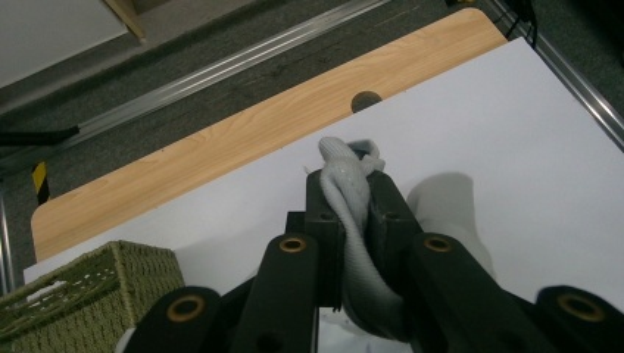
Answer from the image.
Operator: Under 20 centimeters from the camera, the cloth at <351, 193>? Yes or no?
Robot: yes
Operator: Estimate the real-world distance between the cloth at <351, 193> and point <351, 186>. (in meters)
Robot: 0.002
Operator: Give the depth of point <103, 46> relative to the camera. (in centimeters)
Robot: 131.0
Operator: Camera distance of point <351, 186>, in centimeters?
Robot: 9.2
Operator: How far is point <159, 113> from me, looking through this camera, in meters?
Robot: 1.220
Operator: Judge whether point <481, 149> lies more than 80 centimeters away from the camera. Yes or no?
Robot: no
